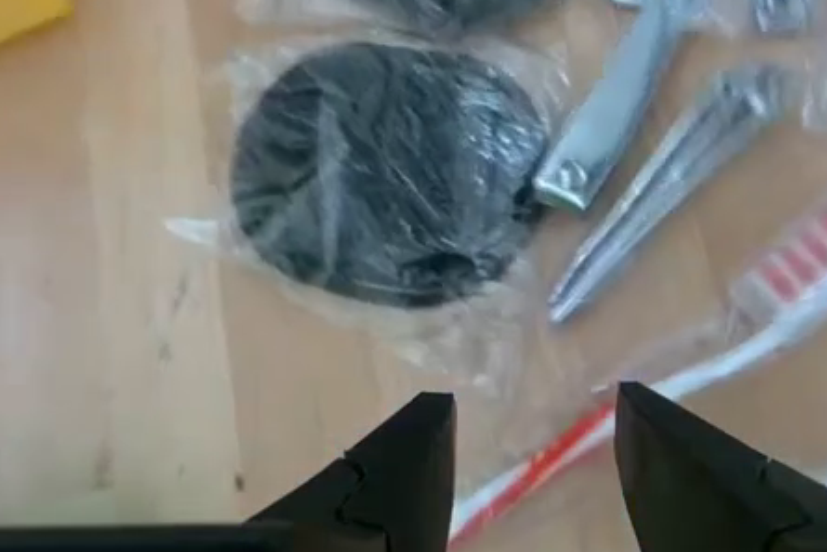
how much to move the arm left or right and up or down so it lines up with the wrapped dark disc at [389, 166]
No need to be exact. Reply in plain English.
=> Depth aside, aligning with the wrapped dark disc at [389, 166] needs a move of 36 millimeters left and 31 millimeters up.
140 millimeters forward along the gripper axis — would that still leave it short of the wrapped dark disc at [389, 166]? Write 1 for yes and 0 for no.
=> 0
80 millimeters forward along the gripper axis — would that still leave it short of the red-bristled toothbrush at [777, 337]? Write 1 for yes and 0 for no.
=> 0
You're trying to reach the red-bristled toothbrush at [777, 337]. Move left or right? Reply in plain English.
=> Horizontally, the red-bristled toothbrush at [777, 337] is offset from the gripper to the right.
